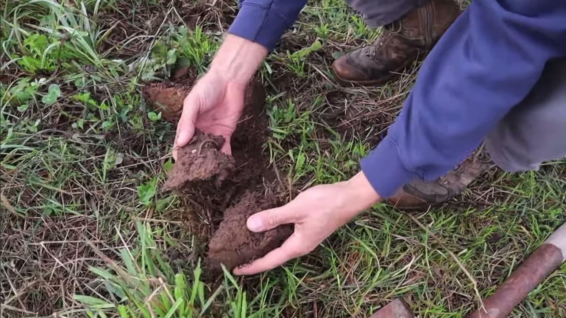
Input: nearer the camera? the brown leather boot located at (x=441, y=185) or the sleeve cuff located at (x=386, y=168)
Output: sleeve cuff
